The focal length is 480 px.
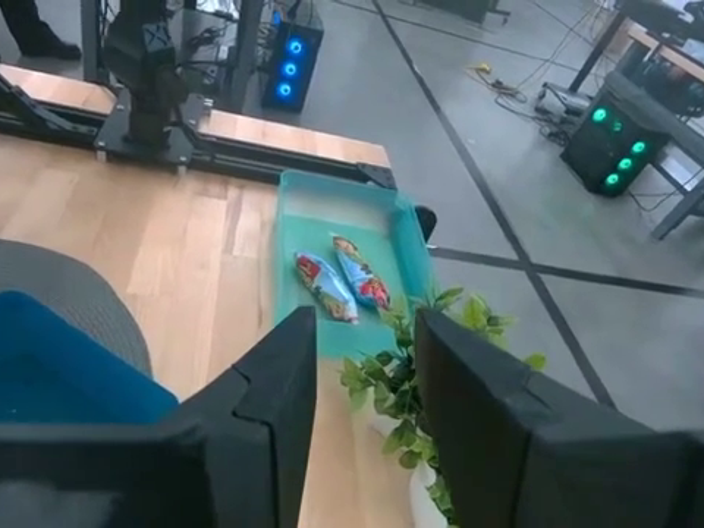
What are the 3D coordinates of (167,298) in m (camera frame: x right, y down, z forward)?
(-0.198, 0.037, 0.493)

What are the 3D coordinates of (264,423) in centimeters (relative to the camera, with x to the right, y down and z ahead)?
(-1.2, 2.1, 6.1)

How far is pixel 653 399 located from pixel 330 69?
111.46 inches

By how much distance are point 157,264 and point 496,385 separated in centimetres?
51.1

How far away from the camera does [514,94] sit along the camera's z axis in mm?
4277

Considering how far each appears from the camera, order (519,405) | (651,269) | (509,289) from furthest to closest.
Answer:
(651,269), (509,289), (519,405)

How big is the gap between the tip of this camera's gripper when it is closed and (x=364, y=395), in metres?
0.30

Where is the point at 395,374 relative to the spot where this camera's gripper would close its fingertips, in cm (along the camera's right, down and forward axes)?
(3.4, 7.8, 30.3)

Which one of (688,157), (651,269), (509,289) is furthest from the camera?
(688,157)

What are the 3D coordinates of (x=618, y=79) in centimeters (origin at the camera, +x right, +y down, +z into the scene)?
(194.2, -135.1, 355.9)

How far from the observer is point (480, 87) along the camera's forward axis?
13.809ft

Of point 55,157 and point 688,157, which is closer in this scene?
point 55,157

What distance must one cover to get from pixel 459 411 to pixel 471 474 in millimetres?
10

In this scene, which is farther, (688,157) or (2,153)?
(688,157)

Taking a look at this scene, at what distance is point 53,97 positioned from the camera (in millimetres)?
674

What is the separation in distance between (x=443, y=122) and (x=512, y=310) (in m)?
1.75

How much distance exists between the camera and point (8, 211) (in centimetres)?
50.2

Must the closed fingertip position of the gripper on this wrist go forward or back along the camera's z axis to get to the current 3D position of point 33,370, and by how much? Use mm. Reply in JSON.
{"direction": "forward", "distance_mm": 278}

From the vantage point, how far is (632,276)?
2641 mm

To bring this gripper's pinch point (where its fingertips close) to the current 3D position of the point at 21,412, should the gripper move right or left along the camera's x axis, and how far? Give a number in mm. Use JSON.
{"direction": "left", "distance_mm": 271}

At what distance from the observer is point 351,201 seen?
67.4 cm

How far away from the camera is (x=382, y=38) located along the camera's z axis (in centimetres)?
440.2

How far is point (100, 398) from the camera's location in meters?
0.39

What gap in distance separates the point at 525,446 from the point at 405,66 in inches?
170.57

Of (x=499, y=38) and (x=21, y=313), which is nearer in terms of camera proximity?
(x=21, y=313)

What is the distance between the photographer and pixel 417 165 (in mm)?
2813

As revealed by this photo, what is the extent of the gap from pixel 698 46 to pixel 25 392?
421.5 cm
